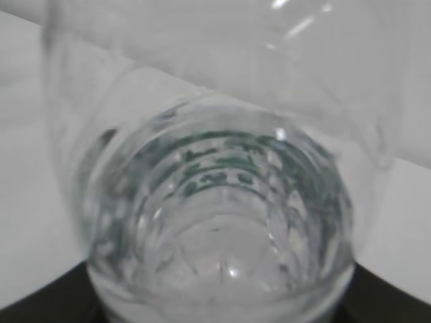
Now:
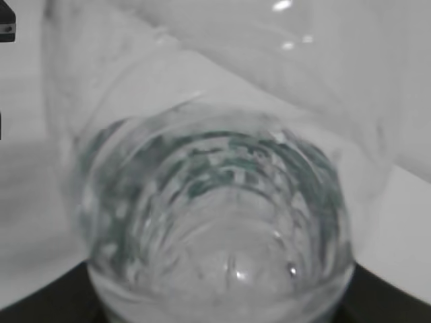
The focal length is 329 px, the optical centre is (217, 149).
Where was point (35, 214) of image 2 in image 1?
out of view
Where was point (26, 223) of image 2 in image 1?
out of view
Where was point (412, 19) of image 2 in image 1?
out of view
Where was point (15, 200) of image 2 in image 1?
out of view
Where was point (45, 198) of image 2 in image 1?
out of view
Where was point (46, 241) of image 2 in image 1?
out of view
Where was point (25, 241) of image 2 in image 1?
out of view
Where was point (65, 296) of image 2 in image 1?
on the gripper
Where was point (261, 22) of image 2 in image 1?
out of view
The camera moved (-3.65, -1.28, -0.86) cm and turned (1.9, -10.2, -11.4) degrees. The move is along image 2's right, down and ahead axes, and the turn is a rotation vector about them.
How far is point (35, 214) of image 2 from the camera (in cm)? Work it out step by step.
Match in image 1: out of view, so can't triangulate
Depth by eye: about 24.5 cm
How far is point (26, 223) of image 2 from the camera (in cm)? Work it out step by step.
Match in image 1: out of view, so can't triangulate
Depth by eye: about 23.7 cm
